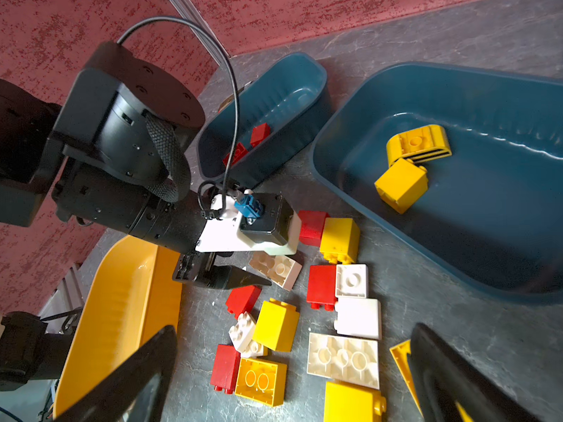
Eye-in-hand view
(1) How much further along its pointing direction must the tool tip go to reach the level of the yellow brick at column 339, row 247? No need to be exact.
Solution: Approximately 14 cm.
(2) Estimate how far the yellow brick at column 339, row 247 sits to the left or right of the gripper tips. No need to be exact.
Solution: Right by 6 cm.
